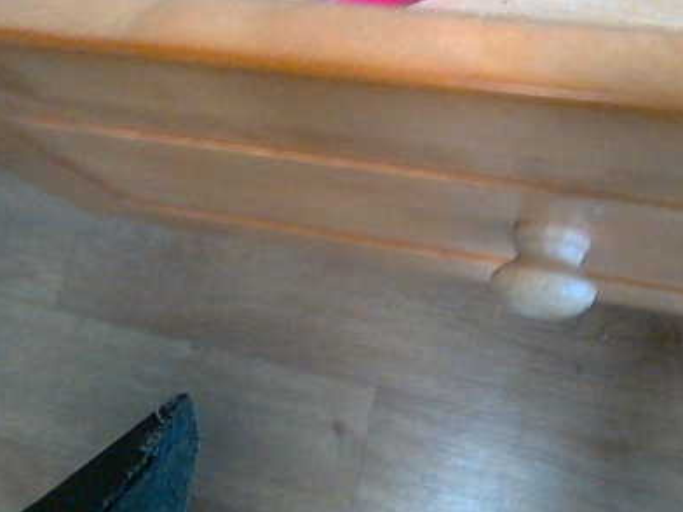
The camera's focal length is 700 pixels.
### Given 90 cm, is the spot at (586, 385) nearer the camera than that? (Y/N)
Y

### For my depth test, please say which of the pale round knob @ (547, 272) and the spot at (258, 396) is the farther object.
Between the pale round knob @ (547, 272) and the spot at (258, 396), the object deeper in the scene is the spot at (258, 396).

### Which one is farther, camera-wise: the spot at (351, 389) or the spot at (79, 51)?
Between the spot at (79, 51) and the spot at (351, 389), the one that lies farther from the camera is the spot at (351, 389).

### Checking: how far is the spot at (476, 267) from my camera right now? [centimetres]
The spot at (476, 267) is at a depth of 21.8 cm.

